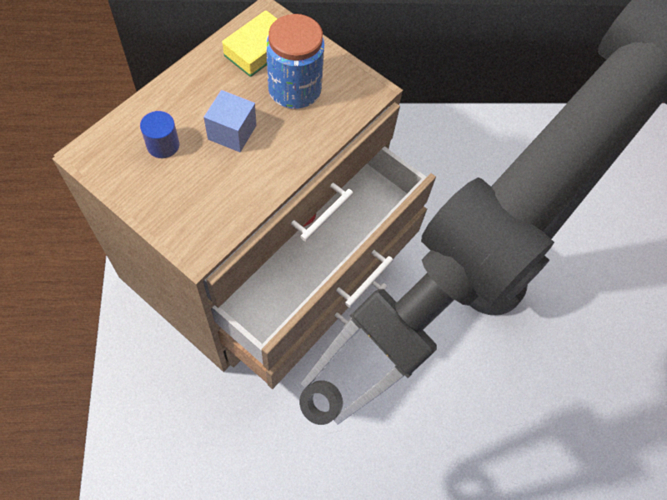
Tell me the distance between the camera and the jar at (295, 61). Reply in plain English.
Maybe 37.3 inches.

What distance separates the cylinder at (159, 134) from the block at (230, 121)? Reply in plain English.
roughly 4.0 inches

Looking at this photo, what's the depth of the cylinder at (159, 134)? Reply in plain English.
The depth is 37.2 inches.

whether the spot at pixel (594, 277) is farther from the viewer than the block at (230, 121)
yes

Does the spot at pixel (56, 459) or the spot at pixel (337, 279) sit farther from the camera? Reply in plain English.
The spot at pixel (56, 459) is the farther one.

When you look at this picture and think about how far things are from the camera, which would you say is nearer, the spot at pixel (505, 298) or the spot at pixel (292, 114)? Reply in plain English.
The spot at pixel (292, 114), I think.

